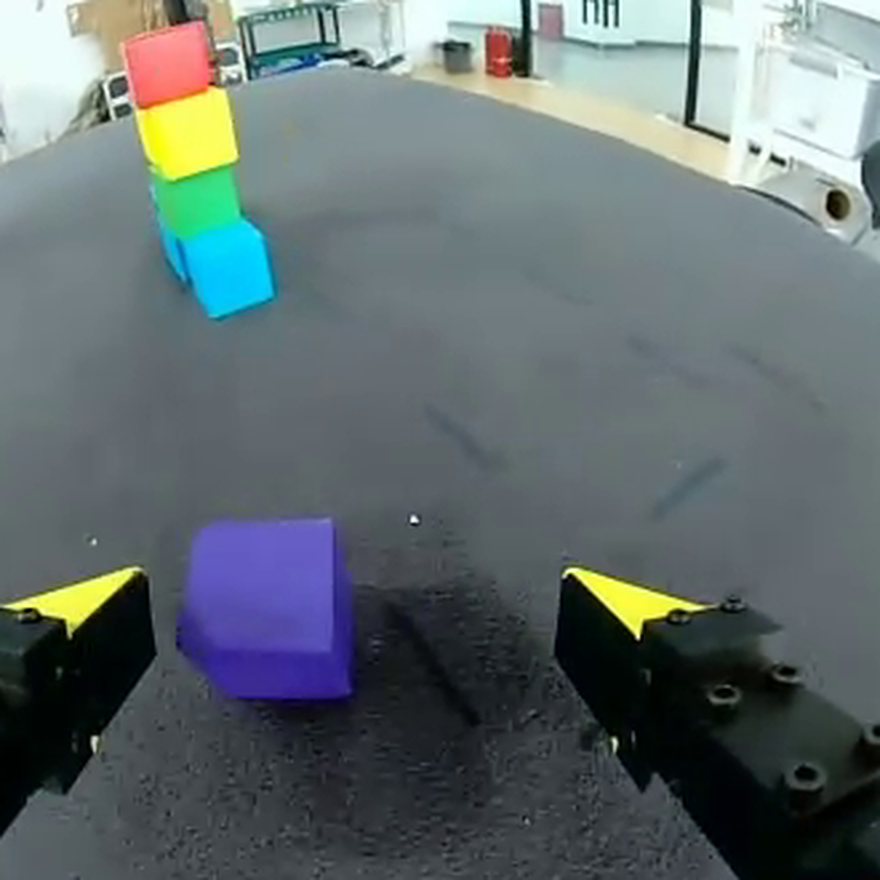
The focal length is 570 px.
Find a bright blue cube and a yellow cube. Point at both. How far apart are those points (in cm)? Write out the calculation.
Bright blue cube: pixel (230, 254), depth ≈ 22.2 cm
Yellow cube: pixel (188, 134), depth ≈ 19.8 cm
Difference in the image plane ≈ 4.7 cm
Depth difference = 22.2 − 19.8 = 2.4 cm
Straight-line distance = √(difference in the image plane² + depth difference²) = √(4.7² + 2.4²) = 5.3 cm
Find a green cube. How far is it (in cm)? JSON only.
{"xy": [201, 201], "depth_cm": 21.5}
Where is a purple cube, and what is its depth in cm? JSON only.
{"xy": [265, 614], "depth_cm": 9.5}
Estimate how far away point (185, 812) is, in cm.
8.8
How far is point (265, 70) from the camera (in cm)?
359.1
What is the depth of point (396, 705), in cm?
10.8
